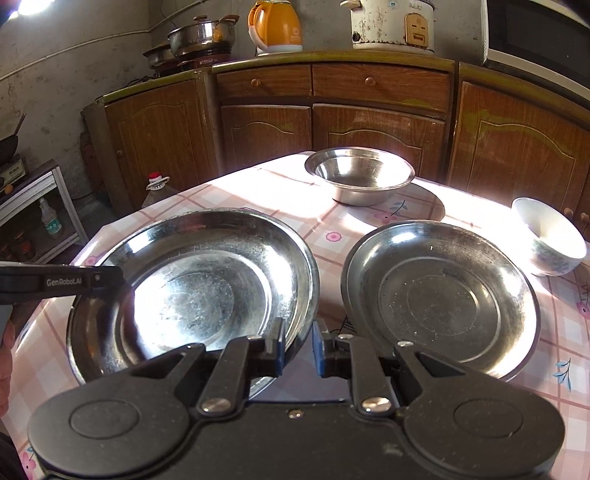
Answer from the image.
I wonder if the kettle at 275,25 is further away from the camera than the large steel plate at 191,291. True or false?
true

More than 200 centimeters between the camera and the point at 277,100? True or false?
false

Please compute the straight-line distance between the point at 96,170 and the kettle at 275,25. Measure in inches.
51.9

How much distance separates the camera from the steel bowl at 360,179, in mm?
437

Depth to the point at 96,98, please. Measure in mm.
1248

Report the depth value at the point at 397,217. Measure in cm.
37.0

